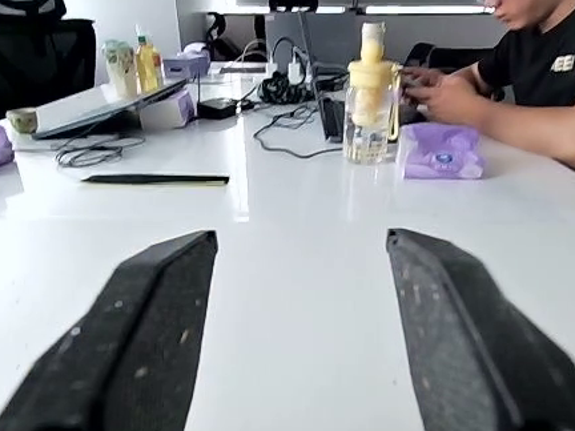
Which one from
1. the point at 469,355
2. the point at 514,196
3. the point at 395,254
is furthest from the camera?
the point at 514,196

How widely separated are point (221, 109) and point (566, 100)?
2.392 feet

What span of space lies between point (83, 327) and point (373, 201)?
0.504 metres

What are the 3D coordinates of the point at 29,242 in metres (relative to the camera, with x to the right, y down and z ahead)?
(-0.283, 0.030, 0.466)

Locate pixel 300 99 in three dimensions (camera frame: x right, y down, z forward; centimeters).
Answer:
(3.5, -31.5, 109.1)

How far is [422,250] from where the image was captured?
7.8cm

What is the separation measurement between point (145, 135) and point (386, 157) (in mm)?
492

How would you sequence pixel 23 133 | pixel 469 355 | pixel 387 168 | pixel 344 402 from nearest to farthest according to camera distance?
pixel 469 355
pixel 344 402
pixel 387 168
pixel 23 133

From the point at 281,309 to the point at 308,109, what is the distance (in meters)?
0.760

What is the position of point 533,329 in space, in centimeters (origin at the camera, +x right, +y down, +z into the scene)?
(3.7, 1.7, 5.8)

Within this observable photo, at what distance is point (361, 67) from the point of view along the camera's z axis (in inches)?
24.58

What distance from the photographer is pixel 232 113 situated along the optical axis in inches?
38.75

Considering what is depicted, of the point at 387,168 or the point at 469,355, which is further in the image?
the point at 387,168

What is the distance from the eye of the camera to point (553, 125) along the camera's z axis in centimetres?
66.7

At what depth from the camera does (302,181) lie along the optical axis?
0.614 m

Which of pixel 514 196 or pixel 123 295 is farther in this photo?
pixel 514 196

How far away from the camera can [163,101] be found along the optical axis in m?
0.863

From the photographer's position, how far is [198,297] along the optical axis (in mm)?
89

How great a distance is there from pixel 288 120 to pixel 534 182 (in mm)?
535

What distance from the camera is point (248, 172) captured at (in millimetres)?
654

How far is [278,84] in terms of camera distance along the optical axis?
1064 mm

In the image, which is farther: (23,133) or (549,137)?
(23,133)

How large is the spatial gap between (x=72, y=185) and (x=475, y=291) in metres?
0.652
